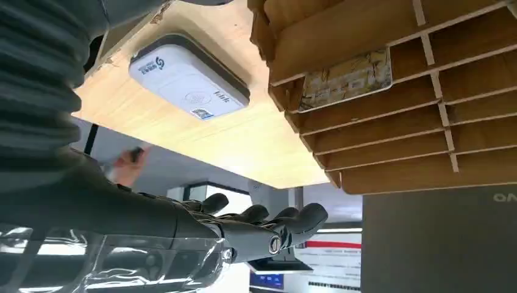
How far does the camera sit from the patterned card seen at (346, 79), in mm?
156 mm
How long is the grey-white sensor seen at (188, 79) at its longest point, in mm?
126 mm
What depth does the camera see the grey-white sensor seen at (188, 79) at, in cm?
28.1 cm
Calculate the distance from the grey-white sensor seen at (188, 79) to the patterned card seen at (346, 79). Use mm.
181 mm
